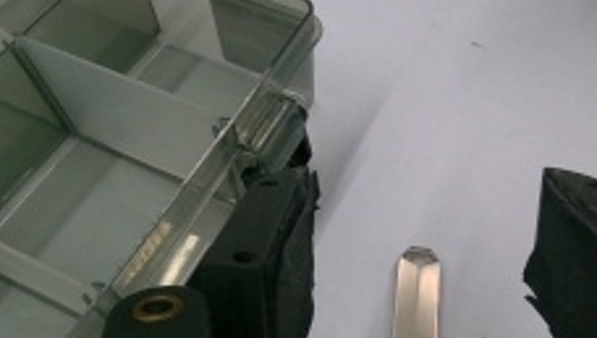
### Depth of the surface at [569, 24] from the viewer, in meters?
0.217 m.

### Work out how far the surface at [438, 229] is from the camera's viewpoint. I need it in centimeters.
Approximately 17.2 cm.

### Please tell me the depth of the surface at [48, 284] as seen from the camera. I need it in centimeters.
I'd estimate 14.0 cm.

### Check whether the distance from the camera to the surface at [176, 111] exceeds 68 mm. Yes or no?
yes

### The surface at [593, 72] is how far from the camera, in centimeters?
Around 20.3 cm.

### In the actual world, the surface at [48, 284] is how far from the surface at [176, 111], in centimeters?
Approximately 5.1 cm.

